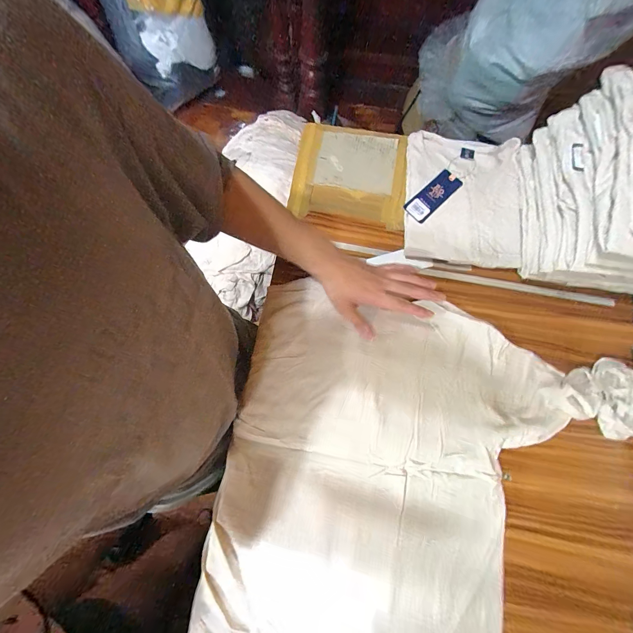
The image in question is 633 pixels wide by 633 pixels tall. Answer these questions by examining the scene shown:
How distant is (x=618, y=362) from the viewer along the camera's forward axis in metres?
0.502

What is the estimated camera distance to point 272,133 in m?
0.936

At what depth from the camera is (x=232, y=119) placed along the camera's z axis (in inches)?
60.20

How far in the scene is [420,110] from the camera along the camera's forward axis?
50.54 inches

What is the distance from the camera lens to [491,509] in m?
0.466

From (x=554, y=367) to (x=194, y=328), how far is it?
0.575 meters

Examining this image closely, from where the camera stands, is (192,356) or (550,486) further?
(550,486)

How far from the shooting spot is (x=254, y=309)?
3.273ft

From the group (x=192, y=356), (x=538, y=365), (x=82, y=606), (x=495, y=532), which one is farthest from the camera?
(x=82, y=606)

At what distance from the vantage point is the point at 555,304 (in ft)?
1.792

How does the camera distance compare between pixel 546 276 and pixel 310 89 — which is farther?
pixel 310 89

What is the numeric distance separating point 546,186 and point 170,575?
1186 millimetres

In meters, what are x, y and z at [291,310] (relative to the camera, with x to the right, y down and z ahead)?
(-0.044, -0.011, 0.537)

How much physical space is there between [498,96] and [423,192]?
78.7 cm

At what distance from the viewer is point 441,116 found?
1.172 meters

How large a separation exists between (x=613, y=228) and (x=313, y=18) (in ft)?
4.341

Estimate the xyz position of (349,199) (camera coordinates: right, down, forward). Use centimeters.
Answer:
(6.3, -22.5, 58.4)

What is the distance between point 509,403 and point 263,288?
68.6 centimetres

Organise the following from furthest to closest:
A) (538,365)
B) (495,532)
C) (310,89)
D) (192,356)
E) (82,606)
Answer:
(310,89) > (82,606) > (538,365) > (495,532) > (192,356)

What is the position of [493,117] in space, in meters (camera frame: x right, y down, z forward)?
(0.648, -0.727, 1.109)

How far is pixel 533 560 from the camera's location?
0.456 metres

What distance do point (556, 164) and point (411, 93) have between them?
119.0 centimetres

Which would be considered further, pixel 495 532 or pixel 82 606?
pixel 82 606
